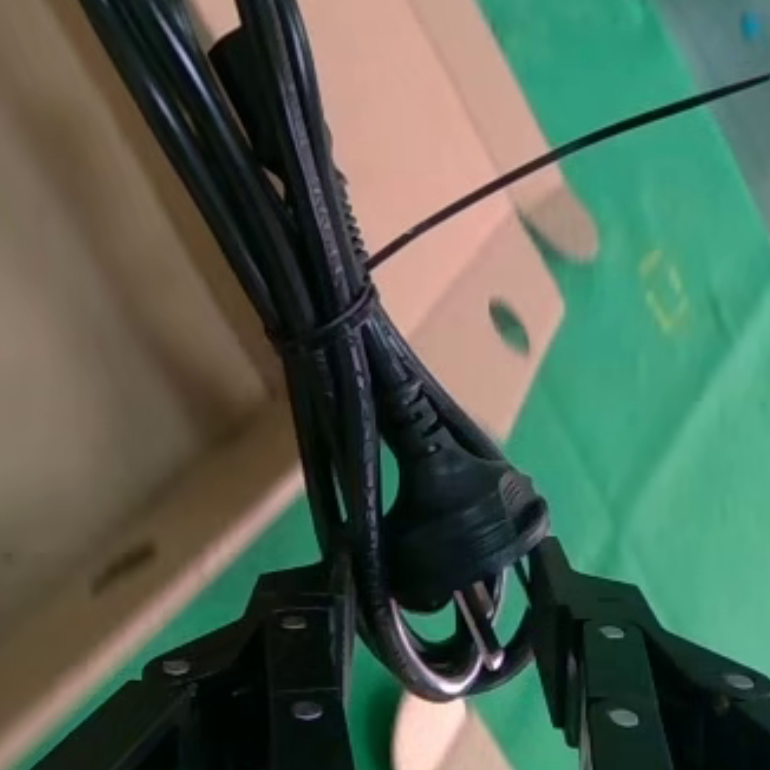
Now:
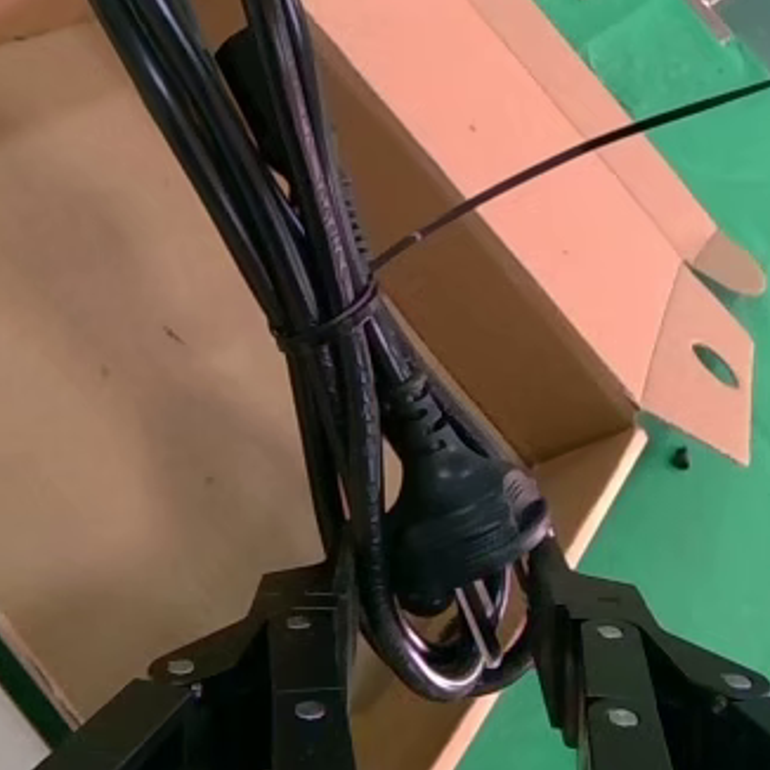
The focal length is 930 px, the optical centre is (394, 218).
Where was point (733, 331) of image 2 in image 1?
[545, 292]
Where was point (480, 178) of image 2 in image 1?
hidden
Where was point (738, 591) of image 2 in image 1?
hidden
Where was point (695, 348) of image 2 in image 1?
[492, 303]
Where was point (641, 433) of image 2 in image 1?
hidden
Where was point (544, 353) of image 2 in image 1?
hidden
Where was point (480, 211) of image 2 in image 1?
hidden
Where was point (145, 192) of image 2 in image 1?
out of view
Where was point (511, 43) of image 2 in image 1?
out of view
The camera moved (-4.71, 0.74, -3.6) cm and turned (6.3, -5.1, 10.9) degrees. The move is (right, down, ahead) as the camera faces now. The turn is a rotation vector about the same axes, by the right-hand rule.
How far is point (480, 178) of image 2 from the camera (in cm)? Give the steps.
Match in image 1: hidden, so can't triangulate
Depth ≈ 34.3 cm
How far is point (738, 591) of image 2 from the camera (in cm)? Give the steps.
Match in image 1: hidden, so can't triangulate
Depth ≈ 37.3 cm
